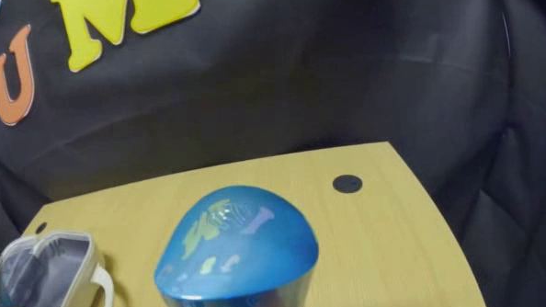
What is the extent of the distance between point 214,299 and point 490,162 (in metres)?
0.851

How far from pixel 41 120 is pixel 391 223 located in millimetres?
866

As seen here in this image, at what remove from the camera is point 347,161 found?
0.573 meters

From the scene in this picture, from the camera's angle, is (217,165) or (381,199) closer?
(381,199)

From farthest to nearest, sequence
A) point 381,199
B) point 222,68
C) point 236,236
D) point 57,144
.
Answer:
point 57,144 → point 222,68 → point 381,199 → point 236,236

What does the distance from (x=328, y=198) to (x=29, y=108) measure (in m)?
0.816

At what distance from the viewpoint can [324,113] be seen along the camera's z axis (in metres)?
0.591

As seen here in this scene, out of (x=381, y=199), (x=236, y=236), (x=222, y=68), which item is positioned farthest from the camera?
(x=222, y=68)

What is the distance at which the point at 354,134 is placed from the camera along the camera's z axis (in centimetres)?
61.4

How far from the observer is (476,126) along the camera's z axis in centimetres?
59.7

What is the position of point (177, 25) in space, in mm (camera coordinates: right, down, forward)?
(-170, -289, 489)

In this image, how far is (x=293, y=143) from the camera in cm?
62.6

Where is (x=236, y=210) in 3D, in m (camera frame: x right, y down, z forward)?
(-0.010, 0.018, 0.077)

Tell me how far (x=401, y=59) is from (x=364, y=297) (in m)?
0.500

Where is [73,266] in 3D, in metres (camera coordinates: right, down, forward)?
(-0.370, 0.220, 0.408)

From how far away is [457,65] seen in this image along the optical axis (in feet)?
1.734

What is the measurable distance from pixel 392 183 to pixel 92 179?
741 millimetres

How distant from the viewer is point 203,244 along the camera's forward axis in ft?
0.225

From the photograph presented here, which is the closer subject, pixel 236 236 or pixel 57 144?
pixel 236 236

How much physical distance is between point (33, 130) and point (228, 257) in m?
0.889

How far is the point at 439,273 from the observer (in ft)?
0.978

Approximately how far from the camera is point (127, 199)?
0.615 meters

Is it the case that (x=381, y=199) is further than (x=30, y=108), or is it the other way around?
(x=30, y=108)
